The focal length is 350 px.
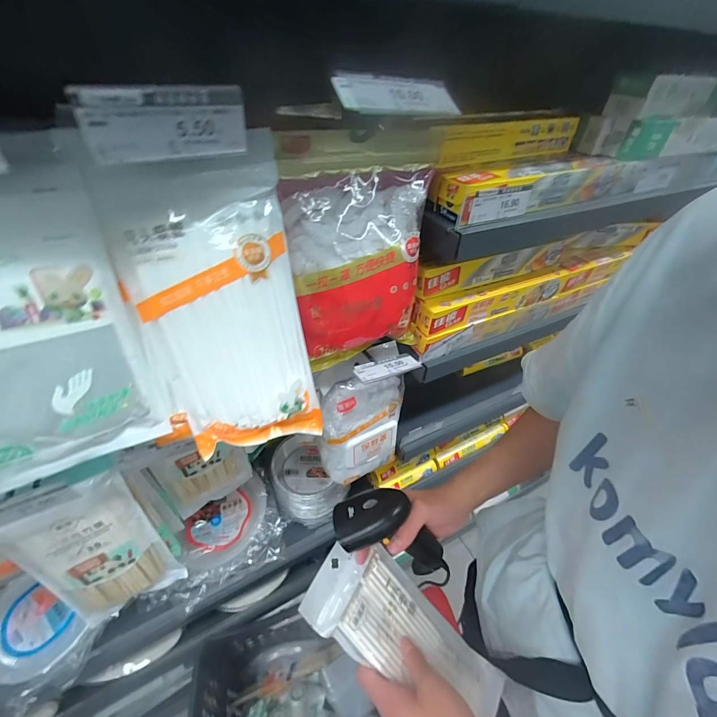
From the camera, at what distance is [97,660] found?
0.665 meters

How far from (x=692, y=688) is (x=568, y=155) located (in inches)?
24.62

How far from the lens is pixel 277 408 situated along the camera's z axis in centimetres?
39.2

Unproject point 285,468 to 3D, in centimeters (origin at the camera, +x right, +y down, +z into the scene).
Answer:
(-17.6, 26.4, 83.3)

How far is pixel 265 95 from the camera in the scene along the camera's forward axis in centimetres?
46.0

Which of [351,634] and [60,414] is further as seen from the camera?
[351,634]

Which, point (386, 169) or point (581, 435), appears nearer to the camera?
point (581, 435)

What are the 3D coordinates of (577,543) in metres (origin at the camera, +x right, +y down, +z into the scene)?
(0.201, 0.170, 0.319)

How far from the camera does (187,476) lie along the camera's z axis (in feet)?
2.094

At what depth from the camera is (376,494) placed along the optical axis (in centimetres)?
42.5

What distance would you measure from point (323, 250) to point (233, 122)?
15.4 cm

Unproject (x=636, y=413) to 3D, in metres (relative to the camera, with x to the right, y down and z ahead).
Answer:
(0.216, 0.043, 0.270)

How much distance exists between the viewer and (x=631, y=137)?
497mm

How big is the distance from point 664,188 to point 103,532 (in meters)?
1.007

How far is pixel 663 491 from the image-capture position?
0.816ft

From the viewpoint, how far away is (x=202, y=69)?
0.450 metres

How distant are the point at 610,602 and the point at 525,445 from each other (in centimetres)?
18.6

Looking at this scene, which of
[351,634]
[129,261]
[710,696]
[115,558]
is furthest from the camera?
[115,558]

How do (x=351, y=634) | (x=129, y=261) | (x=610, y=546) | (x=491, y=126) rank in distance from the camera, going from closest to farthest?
1. (x=610, y=546)
2. (x=129, y=261)
3. (x=351, y=634)
4. (x=491, y=126)

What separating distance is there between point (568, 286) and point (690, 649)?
56.1cm

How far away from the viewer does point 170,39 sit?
1.400 ft

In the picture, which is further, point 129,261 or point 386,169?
point 386,169

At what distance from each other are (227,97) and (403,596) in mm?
531
